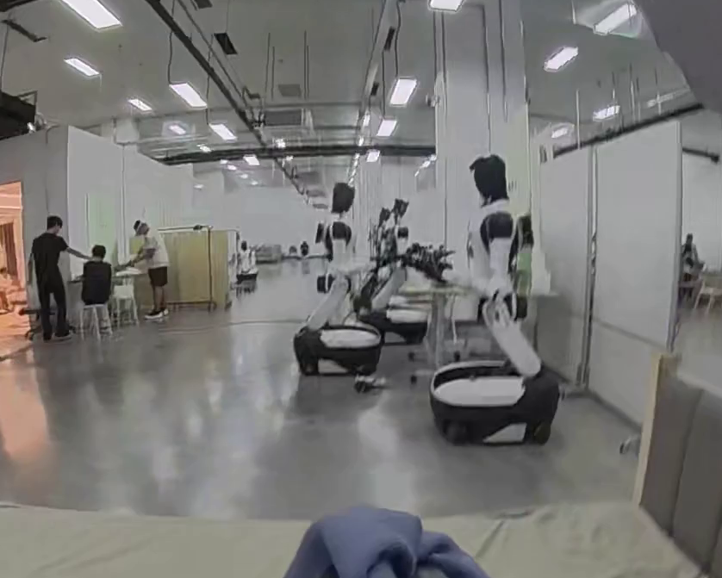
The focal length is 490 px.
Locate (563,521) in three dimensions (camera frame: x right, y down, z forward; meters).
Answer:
(0.473, 0.530, 0.986)

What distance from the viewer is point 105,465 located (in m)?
2.343

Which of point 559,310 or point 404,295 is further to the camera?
point 404,295

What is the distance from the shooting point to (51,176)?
6.396 m

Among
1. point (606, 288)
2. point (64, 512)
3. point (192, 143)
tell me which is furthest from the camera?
point (192, 143)

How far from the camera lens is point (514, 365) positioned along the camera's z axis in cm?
269.1

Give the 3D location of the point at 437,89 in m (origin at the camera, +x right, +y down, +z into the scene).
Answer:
(0.992, -2.712, 6.272)

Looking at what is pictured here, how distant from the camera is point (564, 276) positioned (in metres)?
3.675

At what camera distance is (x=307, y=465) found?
2395mm

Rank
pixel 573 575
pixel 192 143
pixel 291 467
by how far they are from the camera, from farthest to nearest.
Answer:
pixel 192 143 → pixel 291 467 → pixel 573 575

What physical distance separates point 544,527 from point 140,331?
6457 millimetres

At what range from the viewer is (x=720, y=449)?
74.4 centimetres

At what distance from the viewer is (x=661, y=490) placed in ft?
3.063

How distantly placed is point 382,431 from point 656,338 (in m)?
1.696

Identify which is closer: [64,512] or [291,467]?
[64,512]

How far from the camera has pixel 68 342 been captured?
579.8 cm

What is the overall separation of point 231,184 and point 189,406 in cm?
552.0

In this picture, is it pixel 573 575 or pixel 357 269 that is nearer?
pixel 573 575

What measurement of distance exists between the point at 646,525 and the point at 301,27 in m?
8.537

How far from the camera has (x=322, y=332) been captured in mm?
4090

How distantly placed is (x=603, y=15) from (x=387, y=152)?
14.165ft

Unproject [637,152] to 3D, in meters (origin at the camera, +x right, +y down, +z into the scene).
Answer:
(1.629, -0.870, 2.584)

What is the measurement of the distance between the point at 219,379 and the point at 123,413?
102.4 cm
